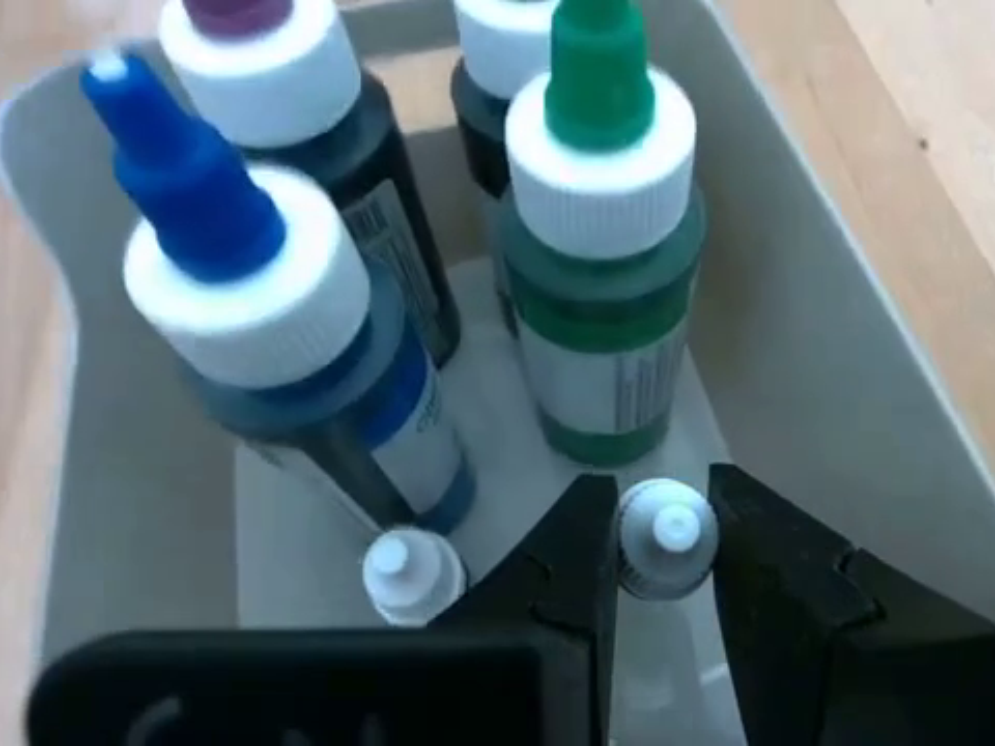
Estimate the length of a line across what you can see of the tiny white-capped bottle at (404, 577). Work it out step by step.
Physical size ~ 1.7 cm
Endpoints: (371, 603), (449, 545)
Size in pixels = sqrt((449 - 371)**2 + (603 - 545)**2) = 97 px
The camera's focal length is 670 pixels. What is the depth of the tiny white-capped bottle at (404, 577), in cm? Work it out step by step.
Distance = focal length * physical size / size in pixels = 670 * 1.7 / 97 = 11.7 cm
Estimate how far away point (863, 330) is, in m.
0.106
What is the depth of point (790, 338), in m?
0.128
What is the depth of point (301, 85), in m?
0.103
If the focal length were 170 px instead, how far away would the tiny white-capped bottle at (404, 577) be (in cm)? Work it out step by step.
Distance = focal length * physical size / size in pixels = 170 * 1.7 / 97 = 3.0 cm
